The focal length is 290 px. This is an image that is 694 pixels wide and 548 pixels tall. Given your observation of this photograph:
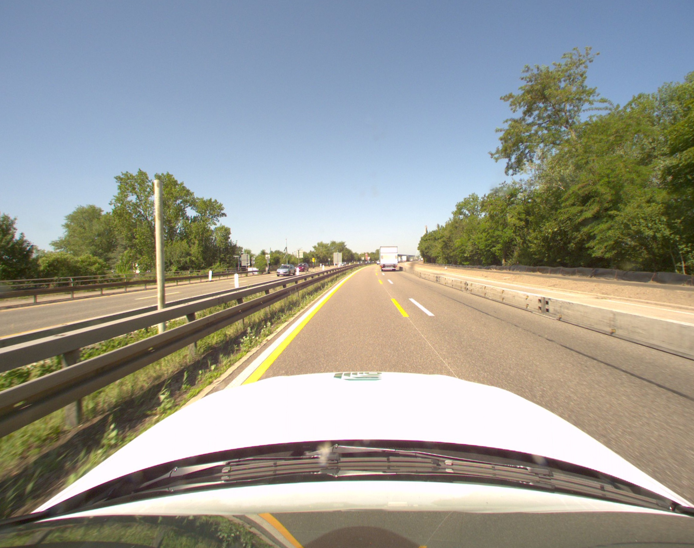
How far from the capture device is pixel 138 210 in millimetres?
49277

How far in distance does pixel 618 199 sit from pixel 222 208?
173 ft

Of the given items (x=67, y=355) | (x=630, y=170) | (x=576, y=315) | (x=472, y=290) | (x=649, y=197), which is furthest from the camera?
(x=630, y=170)

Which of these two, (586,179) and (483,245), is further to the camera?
(483,245)

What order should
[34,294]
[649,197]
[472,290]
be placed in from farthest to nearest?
[34,294] → [649,197] → [472,290]

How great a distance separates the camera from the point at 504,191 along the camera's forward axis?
3035 centimetres

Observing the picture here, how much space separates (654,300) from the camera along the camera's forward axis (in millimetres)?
9410

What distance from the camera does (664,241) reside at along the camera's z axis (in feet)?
46.0

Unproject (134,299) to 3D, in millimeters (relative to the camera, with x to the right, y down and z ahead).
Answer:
(-12614, 1448, 17880)

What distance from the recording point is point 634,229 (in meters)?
14.7

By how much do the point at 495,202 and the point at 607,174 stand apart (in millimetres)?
14136

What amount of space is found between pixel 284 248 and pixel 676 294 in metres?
71.4

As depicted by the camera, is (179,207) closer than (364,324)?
No

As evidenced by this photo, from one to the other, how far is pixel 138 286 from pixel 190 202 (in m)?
30.4

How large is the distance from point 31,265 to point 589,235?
1577 inches

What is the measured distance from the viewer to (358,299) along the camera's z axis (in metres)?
11.6

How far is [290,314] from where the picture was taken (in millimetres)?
8265

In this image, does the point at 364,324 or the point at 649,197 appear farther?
the point at 649,197

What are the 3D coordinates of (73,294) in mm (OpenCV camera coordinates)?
(-19744, 1399, 21919)

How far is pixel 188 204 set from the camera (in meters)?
54.0

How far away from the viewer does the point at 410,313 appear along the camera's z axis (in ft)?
27.6

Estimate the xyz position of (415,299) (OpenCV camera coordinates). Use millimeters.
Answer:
(2638, 965, 11272)

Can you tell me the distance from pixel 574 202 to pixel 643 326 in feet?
66.6
